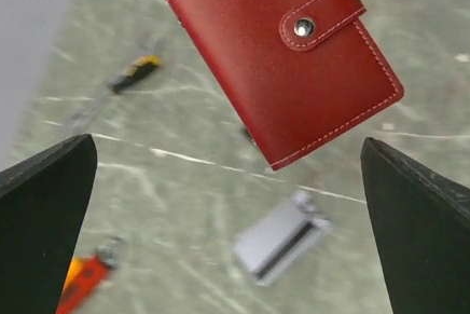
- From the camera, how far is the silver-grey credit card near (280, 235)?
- 0.510 m
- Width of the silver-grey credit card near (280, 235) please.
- 0.057 m
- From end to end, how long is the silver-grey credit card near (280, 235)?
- 0.106 m
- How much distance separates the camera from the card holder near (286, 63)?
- 0.225 m
